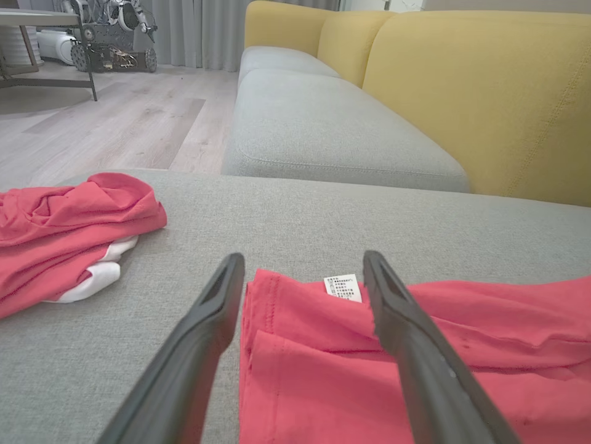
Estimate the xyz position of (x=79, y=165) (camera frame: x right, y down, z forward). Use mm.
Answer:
(-842, -220, 1180)

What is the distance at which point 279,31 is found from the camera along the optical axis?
2.552m

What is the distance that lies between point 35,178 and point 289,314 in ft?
4.213

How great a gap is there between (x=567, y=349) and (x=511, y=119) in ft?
1.970

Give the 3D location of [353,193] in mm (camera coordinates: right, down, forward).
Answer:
(84, -40, 435)

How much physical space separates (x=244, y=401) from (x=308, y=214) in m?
0.223

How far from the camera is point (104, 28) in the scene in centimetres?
263.3

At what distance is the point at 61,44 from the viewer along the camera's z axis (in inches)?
102.23

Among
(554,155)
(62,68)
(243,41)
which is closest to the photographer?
(554,155)

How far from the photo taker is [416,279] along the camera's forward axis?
278mm

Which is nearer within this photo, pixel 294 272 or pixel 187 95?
pixel 294 272

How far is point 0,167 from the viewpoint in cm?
110.1

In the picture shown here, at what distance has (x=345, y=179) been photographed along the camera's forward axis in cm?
62.6

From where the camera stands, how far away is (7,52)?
2.203 m

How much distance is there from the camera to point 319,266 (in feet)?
0.914

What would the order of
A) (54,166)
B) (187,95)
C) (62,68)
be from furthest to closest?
(62,68)
(187,95)
(54,166)

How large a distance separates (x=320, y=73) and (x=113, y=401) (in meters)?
1.731

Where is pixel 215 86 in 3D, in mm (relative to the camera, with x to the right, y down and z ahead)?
(-697, -1184, 2690)

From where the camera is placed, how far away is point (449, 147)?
2.713 ft

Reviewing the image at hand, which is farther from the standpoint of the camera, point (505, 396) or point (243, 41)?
point (243, 41)

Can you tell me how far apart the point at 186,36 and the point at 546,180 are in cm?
360.2

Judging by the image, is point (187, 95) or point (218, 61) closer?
point (187, 95)

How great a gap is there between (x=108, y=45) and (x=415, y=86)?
2783mm
